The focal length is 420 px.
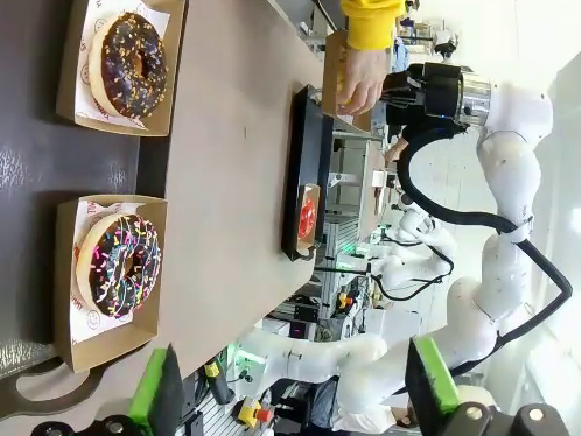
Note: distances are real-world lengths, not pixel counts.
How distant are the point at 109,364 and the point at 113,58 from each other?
269 mm

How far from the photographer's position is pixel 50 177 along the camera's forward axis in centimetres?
29.7

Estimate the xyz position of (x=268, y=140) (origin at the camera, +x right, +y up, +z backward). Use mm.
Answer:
(-39, 140, -755)

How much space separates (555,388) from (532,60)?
10.893 feet

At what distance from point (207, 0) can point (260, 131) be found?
0.266 meters

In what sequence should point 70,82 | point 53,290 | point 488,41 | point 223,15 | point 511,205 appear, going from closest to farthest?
point 70,82 < point 53,290 < point 223,15 < point 511,205 < point 488,41

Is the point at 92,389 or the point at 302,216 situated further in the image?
the point at 302,216

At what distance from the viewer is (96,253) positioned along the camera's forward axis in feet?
1.035

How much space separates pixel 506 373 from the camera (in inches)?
165.27

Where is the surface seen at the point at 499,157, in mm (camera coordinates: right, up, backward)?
(333, 95, -612)

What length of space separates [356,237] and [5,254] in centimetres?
259.9

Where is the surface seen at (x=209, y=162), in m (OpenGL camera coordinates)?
(-0.108, 0.074, -0.553)

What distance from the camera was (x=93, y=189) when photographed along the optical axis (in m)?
0.349

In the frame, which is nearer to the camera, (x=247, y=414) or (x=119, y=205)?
(x=119, y=205)

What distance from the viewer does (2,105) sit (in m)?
0.241

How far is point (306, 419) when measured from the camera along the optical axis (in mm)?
3089

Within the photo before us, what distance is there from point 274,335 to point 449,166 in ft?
13.661

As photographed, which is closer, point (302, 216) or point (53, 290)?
point (53, 290)

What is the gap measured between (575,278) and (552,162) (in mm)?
1296

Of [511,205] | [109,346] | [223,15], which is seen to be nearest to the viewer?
[109,346]

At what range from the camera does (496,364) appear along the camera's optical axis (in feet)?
15.086

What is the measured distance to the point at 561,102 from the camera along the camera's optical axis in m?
3.437

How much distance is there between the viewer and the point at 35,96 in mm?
269
